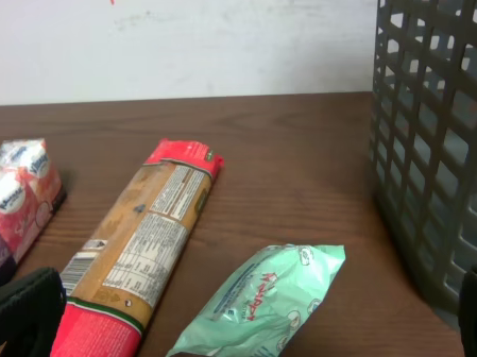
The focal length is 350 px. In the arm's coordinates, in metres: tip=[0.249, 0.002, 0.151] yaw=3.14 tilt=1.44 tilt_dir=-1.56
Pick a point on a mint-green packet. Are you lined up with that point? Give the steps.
Mint-green packet: at (267, 299)
Going straight down, the gripper lands: below the image
Error right in the image ≈ 0.020 m
Error up in the image ≈ 0.078 m
Image right, in the arm's axes = (cos(yaw), sin(yaw)) = (cos(3.14), sin(3.14)) = (-1.000, 0.002)
Image up, in the arm's axes = (-sin(yaw), cos(yaw)) = (-0.002, -1.000)
Move = error right * image right + error up * image up = 0.020 * (-1.000, 0.002) + 0.078 * (-0.002, -1.000) = (-0.020, -0.078) m
New position = tip + move = (0.249, 0.002) + (-0.020, -0.078) = (0.229, -0.076) m
Distance to move = sqrt((-0.020)^2 + (-0.078)^2) = 0.081 m
Lined up (within 0.02 m)? 0.081 >= 0.02, so no
